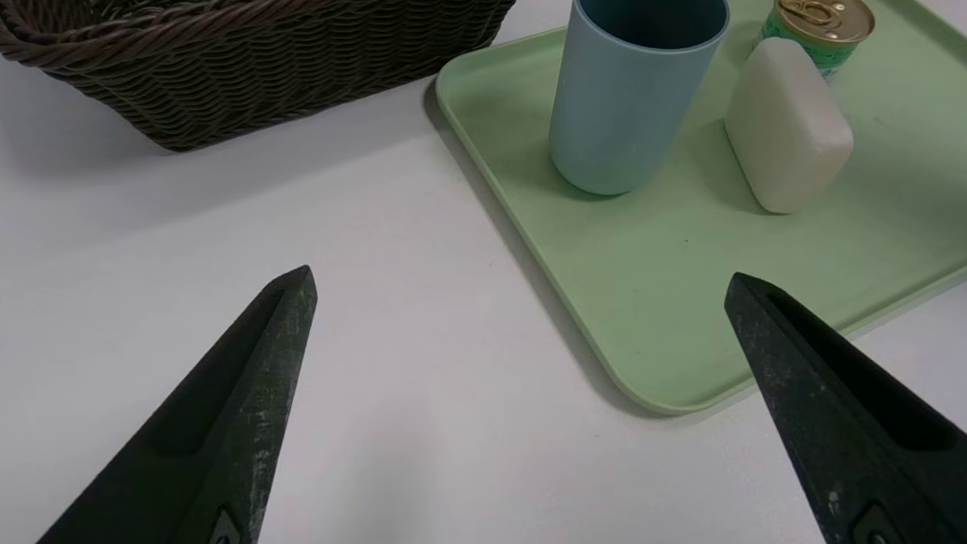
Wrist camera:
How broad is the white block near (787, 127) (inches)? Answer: roughly 2.3 inches
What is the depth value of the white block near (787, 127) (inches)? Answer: roughly 11.5 inches
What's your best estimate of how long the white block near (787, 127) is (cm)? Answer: roughly 8.6 centimeters
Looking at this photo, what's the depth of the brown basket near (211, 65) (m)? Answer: roughly 0.275 meters
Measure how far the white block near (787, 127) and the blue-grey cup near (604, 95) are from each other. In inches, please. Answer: roughly 4.3 inches
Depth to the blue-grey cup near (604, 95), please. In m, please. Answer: roughly 0.261 meters
